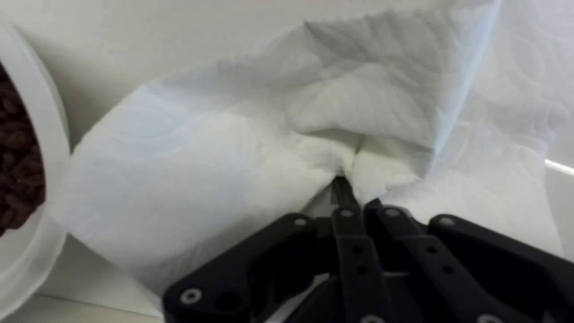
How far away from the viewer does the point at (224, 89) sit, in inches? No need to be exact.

6 inches

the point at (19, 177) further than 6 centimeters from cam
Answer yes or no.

yes

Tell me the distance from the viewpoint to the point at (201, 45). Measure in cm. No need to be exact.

14 centimeters

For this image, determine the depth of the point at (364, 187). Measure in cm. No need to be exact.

15 centimeters

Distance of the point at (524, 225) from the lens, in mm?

178 millimeters

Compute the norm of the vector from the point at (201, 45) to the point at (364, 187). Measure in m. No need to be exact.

0.10 meters

